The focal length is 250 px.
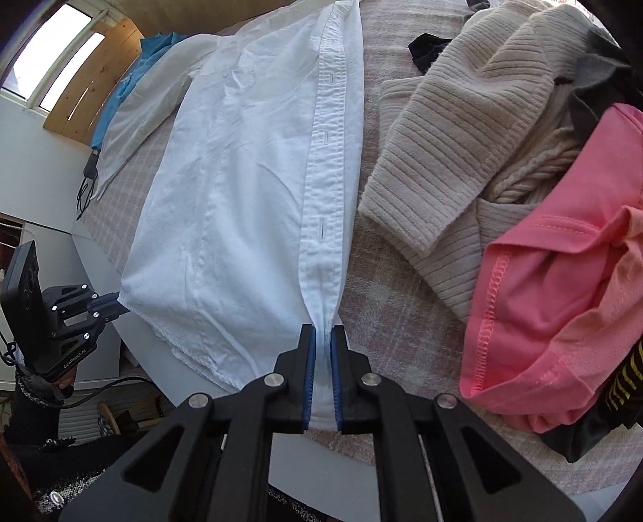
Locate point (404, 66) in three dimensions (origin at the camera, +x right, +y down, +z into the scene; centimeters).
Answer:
(7.8, -19.0, 16.7)

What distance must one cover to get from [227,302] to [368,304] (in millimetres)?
92

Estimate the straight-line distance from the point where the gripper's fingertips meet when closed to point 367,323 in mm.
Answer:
33

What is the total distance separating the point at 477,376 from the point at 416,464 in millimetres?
74

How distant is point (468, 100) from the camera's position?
0.083m

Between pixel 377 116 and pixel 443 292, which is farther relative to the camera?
pixel 377 116

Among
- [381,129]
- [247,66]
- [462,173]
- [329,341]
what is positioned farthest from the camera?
[247,66]

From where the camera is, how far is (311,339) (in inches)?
4.35

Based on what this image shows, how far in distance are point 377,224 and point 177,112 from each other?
37.8cm

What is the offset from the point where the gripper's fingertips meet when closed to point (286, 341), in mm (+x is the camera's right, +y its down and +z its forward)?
(-22, 7, 13)

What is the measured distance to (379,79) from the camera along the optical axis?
0.173 m

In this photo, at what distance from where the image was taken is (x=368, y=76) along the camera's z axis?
17.8cm

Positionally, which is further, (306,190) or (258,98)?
(258,98)

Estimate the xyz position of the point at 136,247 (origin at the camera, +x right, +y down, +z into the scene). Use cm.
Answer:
(-19.0, -2.1, 20.2)

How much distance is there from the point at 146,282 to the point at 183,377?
0.318ft

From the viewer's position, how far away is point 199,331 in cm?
17.0

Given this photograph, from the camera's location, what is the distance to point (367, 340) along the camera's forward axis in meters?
0.146

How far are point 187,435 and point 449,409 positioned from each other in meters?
0.078

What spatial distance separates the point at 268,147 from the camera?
17.4 centimetres

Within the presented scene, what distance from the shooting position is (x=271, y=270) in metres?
0.152

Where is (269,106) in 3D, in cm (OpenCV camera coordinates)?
(-4.8, -14.8, 18.8)

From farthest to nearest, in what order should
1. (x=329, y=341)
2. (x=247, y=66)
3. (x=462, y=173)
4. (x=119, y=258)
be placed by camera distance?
(x=119, y=258) → (x=247, y=66) → (x=329, y=341) → (x=462, y=173)

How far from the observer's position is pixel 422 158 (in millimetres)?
107

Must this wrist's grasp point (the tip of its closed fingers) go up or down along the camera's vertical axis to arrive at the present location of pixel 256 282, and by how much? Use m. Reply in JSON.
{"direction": "up", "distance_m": 0.028}

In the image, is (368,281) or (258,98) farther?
(258,98)

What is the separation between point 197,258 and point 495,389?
0.208 meters

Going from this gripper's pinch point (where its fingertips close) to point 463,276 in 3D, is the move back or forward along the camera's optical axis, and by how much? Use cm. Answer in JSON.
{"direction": "back", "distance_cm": 2.3}
